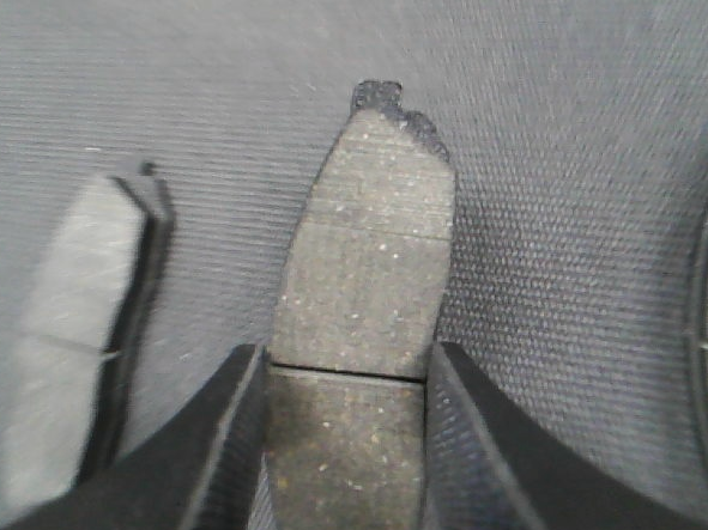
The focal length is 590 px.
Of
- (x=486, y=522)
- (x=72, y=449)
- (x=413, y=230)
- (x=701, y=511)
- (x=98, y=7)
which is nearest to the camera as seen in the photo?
(x=486, y=522)

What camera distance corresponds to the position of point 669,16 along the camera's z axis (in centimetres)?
15.6

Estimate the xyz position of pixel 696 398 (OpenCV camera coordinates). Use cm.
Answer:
(8.1, 3.2, 14.4)

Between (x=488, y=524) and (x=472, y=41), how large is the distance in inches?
5.28

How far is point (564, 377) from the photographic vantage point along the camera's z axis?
0.503 ft

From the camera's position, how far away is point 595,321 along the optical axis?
0.15 meters

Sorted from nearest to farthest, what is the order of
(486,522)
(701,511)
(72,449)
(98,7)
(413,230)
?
(486,522), (413,230), (701,511), (72,449), (98,7)

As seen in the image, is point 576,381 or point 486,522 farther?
point 576,381

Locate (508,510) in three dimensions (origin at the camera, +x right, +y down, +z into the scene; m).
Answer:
(0.019, 0.030, 0.074)

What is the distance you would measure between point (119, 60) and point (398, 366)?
6.25 inches

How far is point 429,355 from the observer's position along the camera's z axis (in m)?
0.12

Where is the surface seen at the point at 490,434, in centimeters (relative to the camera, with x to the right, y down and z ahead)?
(1.9, 2.4, 8.6)

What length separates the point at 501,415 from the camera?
9.2cm

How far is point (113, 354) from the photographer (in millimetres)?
182

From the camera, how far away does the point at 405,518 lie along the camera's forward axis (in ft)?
0.40

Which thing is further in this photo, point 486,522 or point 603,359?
point 603,359

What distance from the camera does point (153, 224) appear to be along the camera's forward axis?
7.29 inches

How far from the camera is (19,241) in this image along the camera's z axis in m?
0.21

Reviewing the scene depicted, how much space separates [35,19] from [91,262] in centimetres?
10.6

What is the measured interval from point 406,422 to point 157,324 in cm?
10.3

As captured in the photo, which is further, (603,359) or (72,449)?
(72,449)

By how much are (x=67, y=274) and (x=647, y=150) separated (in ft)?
0.58

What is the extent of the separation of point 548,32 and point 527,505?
0.14 m
